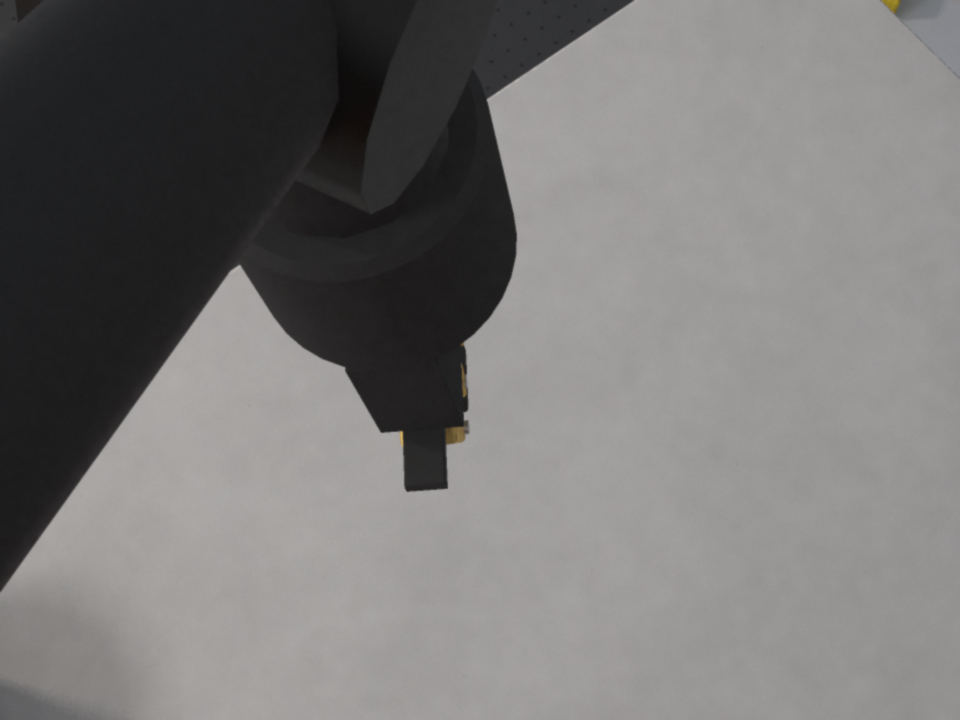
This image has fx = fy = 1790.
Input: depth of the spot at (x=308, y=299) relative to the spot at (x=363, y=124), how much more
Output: 10.3 cm.
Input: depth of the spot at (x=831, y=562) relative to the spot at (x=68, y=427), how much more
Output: 55.3 cm.
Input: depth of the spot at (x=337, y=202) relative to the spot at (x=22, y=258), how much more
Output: 15.9 cm.
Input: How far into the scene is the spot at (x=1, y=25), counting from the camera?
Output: 188.1 cm.
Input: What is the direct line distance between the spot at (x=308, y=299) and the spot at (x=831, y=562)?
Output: 42.4 cm.
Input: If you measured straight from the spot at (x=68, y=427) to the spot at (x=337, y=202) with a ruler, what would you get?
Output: 16.5 cm.
